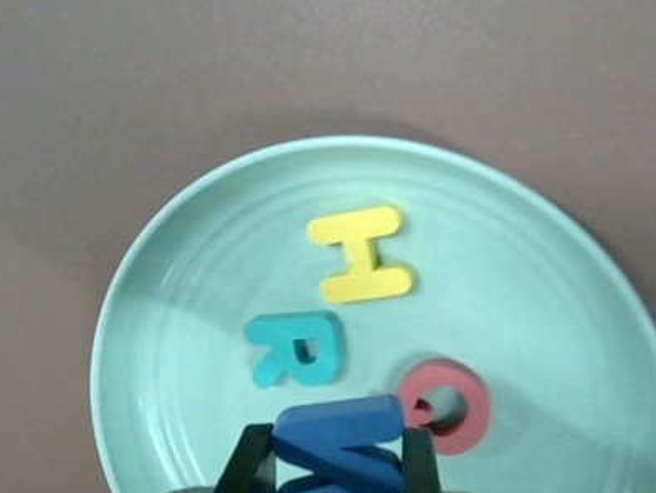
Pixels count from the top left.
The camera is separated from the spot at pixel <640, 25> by 185 millimeters.
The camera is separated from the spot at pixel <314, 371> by 230 millimeters.
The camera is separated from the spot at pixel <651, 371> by 181 millimeters.
